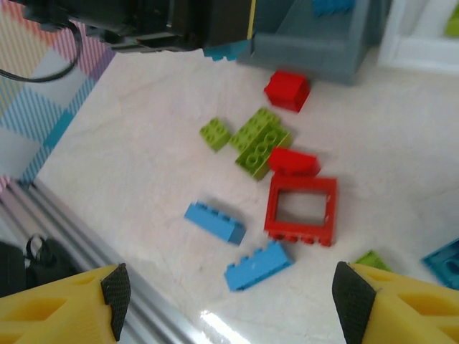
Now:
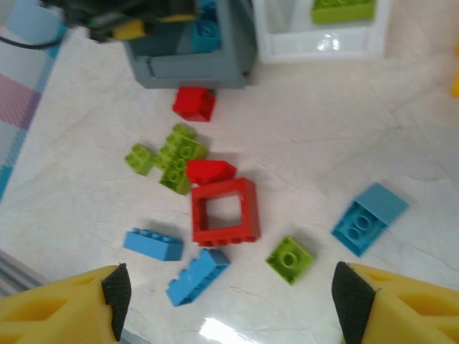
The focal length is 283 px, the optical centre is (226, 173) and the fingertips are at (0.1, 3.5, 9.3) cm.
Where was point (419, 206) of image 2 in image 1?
out of view
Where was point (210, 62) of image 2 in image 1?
[325, 51]
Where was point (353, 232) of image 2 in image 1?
[453, 266]
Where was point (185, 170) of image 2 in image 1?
[267, 156]
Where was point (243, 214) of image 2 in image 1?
[326, 215]
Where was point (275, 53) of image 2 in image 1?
[396, 57]
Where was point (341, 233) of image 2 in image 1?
[434, 263]
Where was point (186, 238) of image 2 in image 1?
[249, 224]
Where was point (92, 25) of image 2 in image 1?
out of view
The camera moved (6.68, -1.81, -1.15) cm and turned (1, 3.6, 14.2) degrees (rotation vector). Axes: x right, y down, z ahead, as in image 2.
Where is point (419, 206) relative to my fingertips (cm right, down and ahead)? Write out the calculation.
In image 1: out of view, so can't triangulate
Estimated depth ≈ 23.3 cm
Right of the camera ≈ 16.2 cm
Down from the camera ≈ 2.8 cm
From the fingertips = (right, down, depth) − fingertips = (16.2, 2.8, 23.3) − (0.1, 3.5, 9.3) = (16.1, -0.7, 14.0) cm
Between the fingers? no
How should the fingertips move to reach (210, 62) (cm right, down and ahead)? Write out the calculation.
In image 1: (325, 51)
Lens distortion: small
Corrected for the turn = (325, 51) rotated by (-1, -3.6, -14.2) degrees = (274, 41)
Parallax in x = 274 − 210 = 64 px
Pixels from centre = 274 − 226 = 48 px
Depth = (focal length × move right − pixels from centre × move ahead) / parallax = (283 × 6.68 − 48 × (-1.15)) / 64 = (1890.44 − (-55.2)) / 64 = 1945.64 / 64 = 30.4 cm
Right of the camera = (x − centre x) × depth / focal length = (210 − 226) × 30.4 / 283 = -1.7 cm
Down from the camera = (y − centre y) × depth / focal length = (62 − 173) × 30.4 / 283 = -11.9 cm
From the fingertips = (right, down, depth) − fingertips = (-1.7, -11.9, 30.4) − (0.1, 3.5, 9.3) = (-1.8, -15.4, 21.1) cm
Between the fingers? no
